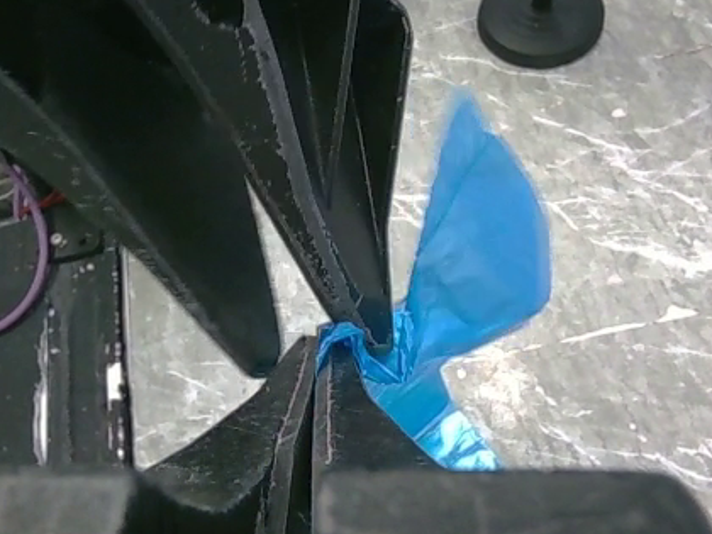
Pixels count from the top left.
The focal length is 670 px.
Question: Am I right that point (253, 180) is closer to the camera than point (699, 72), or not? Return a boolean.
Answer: true

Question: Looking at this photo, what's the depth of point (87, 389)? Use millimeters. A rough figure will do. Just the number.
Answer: 528

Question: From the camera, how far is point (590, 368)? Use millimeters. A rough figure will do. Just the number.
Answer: 480

